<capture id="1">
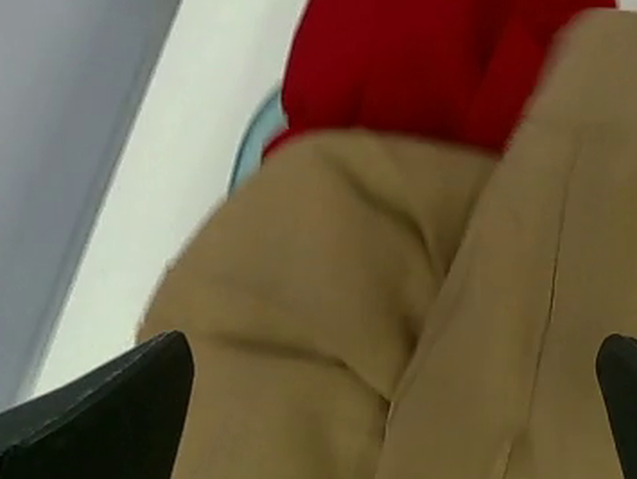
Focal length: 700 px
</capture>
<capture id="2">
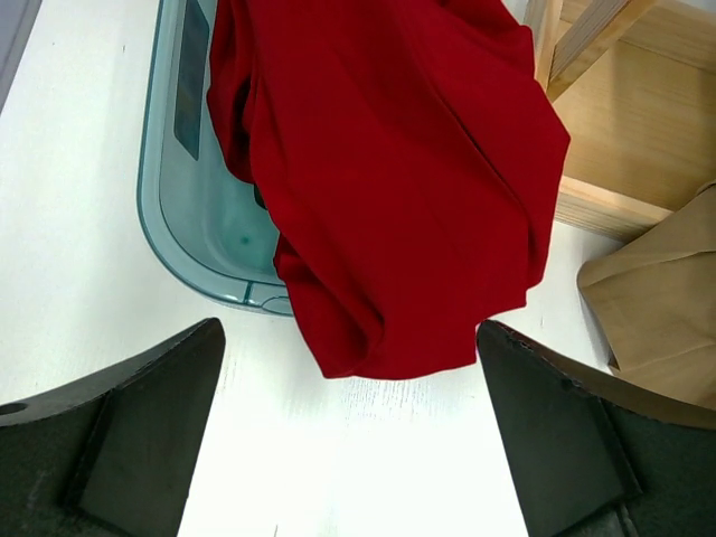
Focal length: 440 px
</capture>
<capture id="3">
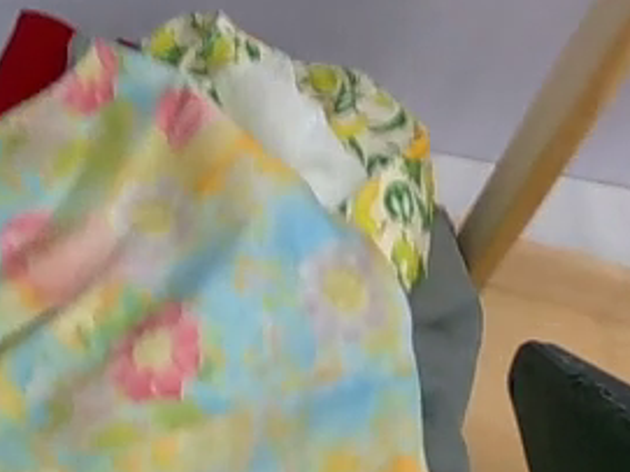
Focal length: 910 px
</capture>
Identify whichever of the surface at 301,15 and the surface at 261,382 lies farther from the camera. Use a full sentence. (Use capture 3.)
Between the surface at 301,15 and the surface at 261,382, the object deeper in the scene is the surface at 301,15.
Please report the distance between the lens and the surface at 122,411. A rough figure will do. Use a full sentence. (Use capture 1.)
The estimated depth of the surface at 122,411 from the camera is 12 cm.
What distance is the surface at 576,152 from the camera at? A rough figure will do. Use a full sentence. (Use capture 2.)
Looking through the camera, the surface at 576,152 is about 42 cm away.
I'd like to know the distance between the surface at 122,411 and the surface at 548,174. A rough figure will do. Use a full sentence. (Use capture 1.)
The surface at 548,174 lies at a distance from the surface at 122,411 of about 18 cm.
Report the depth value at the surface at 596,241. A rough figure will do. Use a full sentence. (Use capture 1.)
Along the camera's viewing axis, the surface at 596,241 is 23 cm out.
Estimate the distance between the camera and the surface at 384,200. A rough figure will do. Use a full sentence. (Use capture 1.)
The estimated depth of the surface at 384,200 from the camera is 31 cm.
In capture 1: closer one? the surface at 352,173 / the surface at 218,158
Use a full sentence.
Of the surface at 352,173 and the surface at 218,158, the one in front from the camera's view is the surface at 352,173.
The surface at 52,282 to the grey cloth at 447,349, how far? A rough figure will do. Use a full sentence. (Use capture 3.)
A straight line from the surface at 52,282 to the grey cloth at 447,349 would be 20 cm long.
